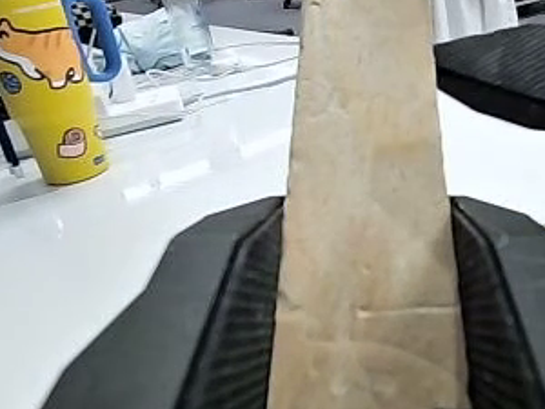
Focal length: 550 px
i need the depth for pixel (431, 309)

Roughly 8.2 centimeters.

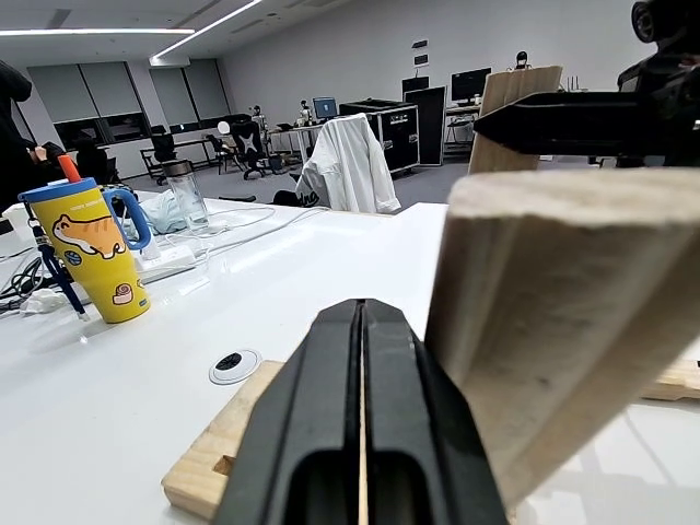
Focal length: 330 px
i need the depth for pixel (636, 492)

Roughly 21.2 centimeters.

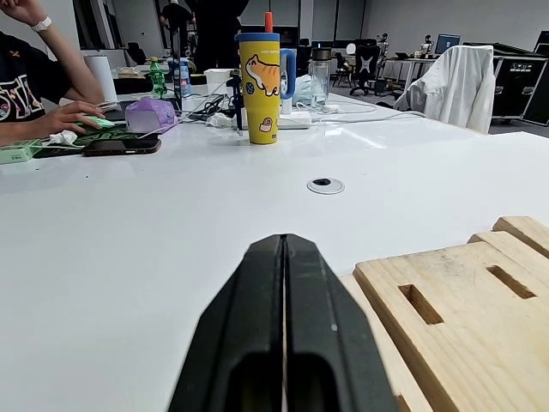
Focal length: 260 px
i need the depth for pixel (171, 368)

Roughly 17.6 centimeters.

